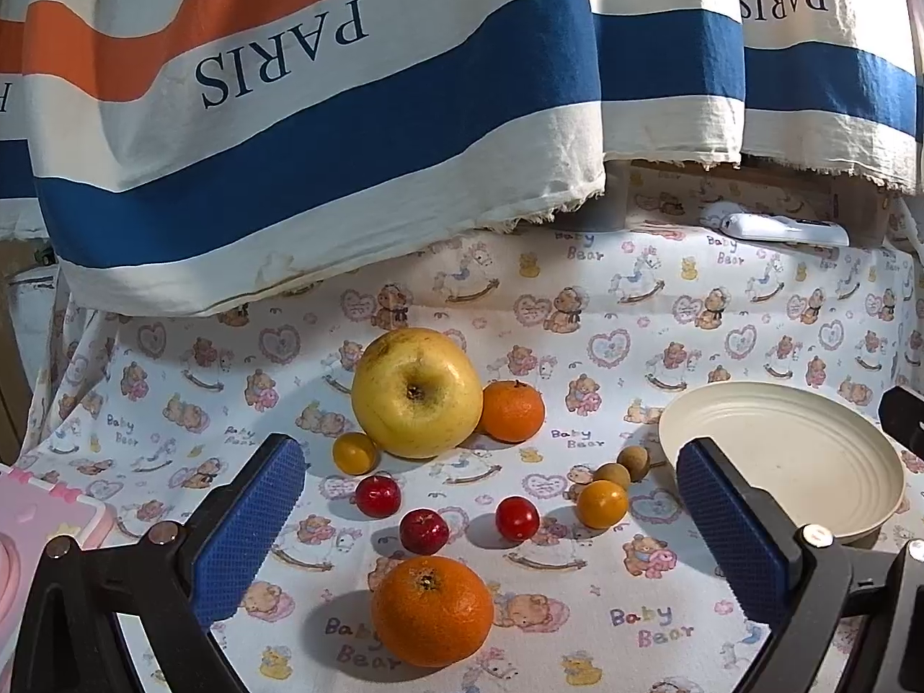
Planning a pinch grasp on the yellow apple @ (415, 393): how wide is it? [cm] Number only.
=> 8.0
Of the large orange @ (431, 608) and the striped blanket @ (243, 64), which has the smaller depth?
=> large orange
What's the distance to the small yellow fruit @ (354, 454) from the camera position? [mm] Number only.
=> 263
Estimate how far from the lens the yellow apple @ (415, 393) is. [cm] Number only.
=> 26.8
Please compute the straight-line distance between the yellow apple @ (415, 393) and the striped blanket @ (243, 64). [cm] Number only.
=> 24.6
